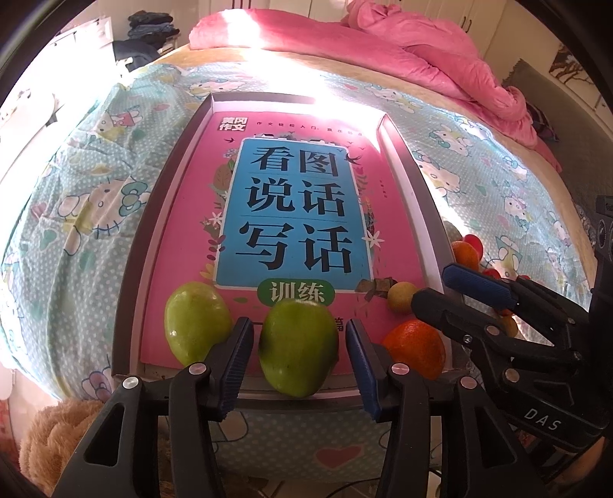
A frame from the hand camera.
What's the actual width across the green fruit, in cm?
4.0cm
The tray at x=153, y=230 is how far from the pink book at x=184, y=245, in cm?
2.7cm
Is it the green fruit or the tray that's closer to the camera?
the green fruit
